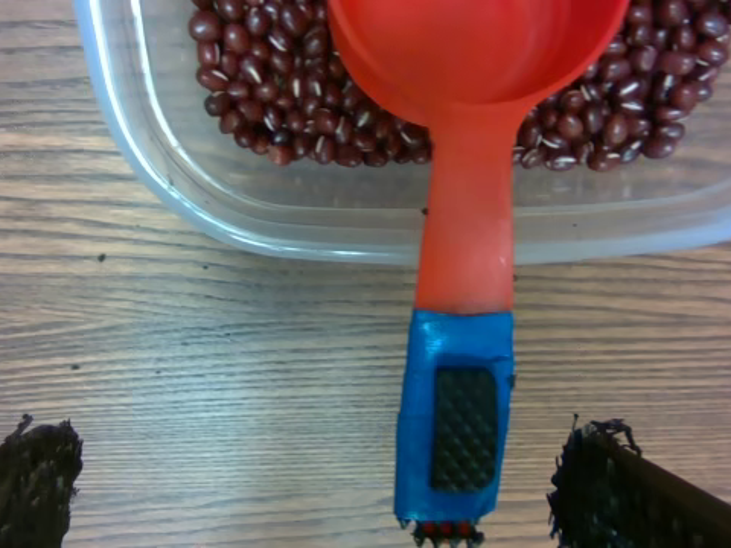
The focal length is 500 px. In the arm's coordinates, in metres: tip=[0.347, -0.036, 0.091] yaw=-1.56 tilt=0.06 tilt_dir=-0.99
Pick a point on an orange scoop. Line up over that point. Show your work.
Orange scoop: at (457, 61)
Spot straight below the gripper: (312, 262)
Offset right in the image ~ 0.032 m
Offset up in the image ~ 0.070 m
Image right, in the arm's axes = (cos(yaw), sin(yaw)) = (cos(-1.56), sin(-1.56)) = (0.011, -1.000)
Image up, in the arm's axes = (-sin(yaw), cos(yaw)) = (1.000, 0.011)
Move = offset right * image right + offset up * image up = 0.032 * (0.011, -1.000) + 0.070 * (1.000, 0.011) = (0.070, -0.031) m
New position = tip + move = (0.347, -0.036) + (0.070, -0.031) = (0.417, -0.067) m
Length of the move = sqrt(0.070**2 + (-0.031)**2) = 0.077 m
Lined up before the move (within 0.02 m)? 0.077 >= 0.02, so no
